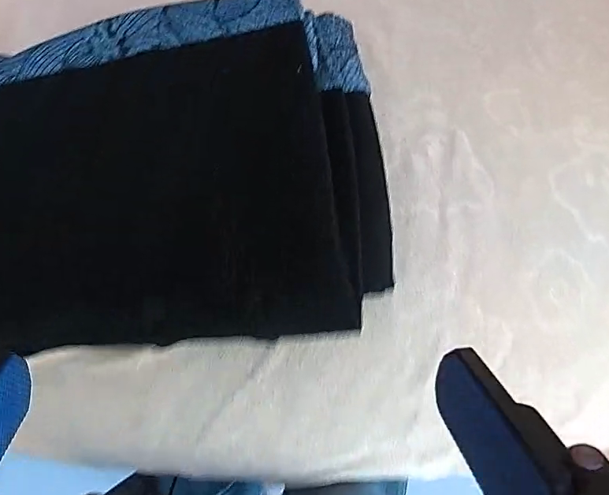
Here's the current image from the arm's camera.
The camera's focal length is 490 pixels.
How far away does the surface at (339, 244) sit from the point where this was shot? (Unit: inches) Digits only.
9.4

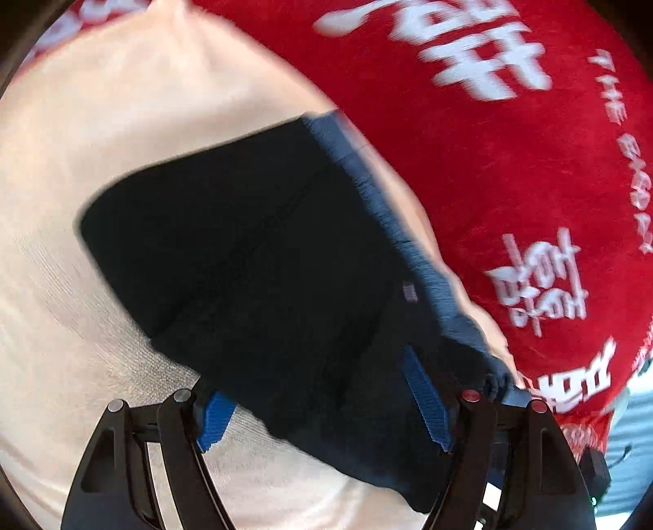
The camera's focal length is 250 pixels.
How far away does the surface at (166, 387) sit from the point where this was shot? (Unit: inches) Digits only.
4.6

